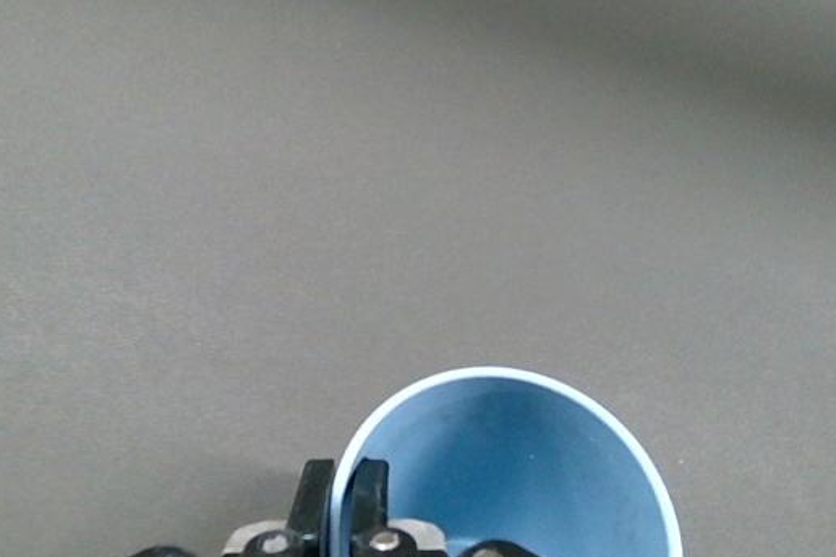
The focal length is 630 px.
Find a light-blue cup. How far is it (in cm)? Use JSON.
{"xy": [499, 452], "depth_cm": 18.7}
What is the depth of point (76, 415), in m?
0.24
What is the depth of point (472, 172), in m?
0.30
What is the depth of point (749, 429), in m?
0.27
